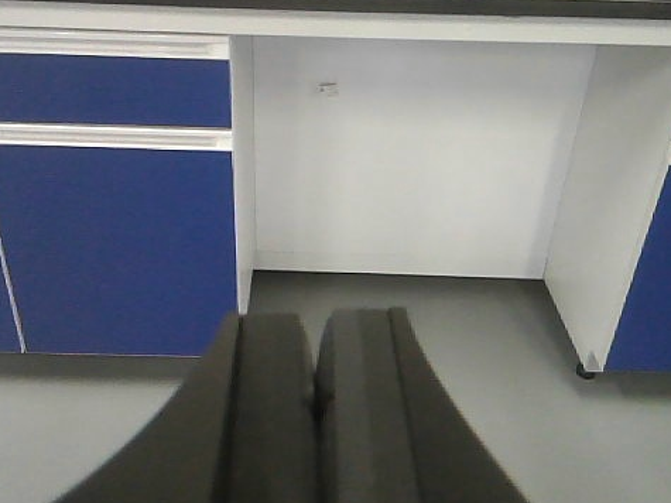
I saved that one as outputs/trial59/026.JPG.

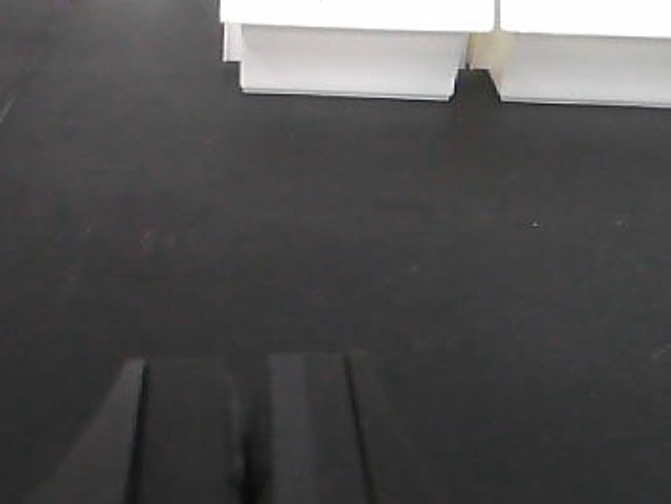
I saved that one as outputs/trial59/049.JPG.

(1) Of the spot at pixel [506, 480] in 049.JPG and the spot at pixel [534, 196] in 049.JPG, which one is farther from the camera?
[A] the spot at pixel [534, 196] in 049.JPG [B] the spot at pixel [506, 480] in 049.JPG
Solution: A
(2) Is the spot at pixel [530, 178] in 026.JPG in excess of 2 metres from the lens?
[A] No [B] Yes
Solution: A
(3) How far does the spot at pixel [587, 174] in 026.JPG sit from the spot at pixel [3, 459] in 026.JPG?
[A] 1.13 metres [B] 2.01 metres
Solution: A
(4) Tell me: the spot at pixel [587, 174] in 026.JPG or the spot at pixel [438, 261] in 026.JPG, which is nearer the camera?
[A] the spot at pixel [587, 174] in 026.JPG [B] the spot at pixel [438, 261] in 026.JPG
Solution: A
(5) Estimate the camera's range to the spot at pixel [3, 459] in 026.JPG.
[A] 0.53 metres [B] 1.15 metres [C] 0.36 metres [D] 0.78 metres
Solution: B
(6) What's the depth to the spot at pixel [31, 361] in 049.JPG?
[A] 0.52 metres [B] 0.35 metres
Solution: B
